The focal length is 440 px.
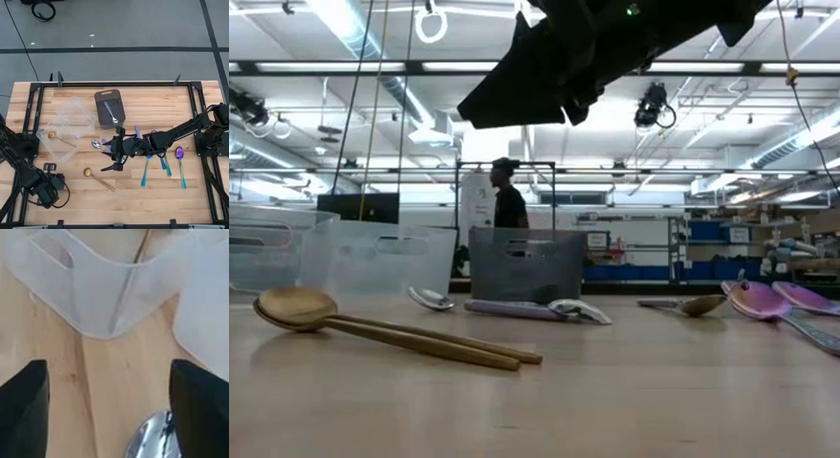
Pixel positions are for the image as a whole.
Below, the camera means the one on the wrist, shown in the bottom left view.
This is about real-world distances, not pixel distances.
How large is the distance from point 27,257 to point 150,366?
11.6 centimetres

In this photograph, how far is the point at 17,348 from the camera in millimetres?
294

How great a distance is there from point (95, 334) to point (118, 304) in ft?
0.13

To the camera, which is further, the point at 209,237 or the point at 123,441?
the point at 209,237

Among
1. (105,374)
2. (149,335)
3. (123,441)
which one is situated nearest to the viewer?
(123,441)

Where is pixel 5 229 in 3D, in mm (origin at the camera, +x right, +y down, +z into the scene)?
(-78, -82, 301)

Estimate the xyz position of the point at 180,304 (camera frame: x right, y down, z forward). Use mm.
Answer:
(45, -28, 310)

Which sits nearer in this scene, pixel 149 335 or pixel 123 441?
pixel 123 441

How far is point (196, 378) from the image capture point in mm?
97

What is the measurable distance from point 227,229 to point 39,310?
0.15 meters

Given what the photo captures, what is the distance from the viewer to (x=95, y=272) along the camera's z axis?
0.844ft

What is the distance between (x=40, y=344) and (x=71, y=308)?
3.3 centimetres

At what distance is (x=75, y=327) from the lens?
313mm

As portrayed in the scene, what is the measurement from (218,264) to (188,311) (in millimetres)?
48

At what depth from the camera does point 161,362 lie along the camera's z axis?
31.2 centimetres

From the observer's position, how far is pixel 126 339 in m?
0.32

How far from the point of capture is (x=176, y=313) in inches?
12.60

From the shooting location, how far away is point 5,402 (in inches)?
3.09

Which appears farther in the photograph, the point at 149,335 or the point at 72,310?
the point at 149,335

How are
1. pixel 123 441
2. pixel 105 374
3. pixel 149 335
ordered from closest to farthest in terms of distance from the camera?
1. pixel 123 441
2. pixel 105 374
3. pixel 149 335

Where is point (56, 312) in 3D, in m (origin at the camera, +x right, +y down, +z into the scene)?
(-0.043, -0.023, 0.320)

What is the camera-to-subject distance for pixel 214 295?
0.912 feet

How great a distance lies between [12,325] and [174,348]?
0.12m
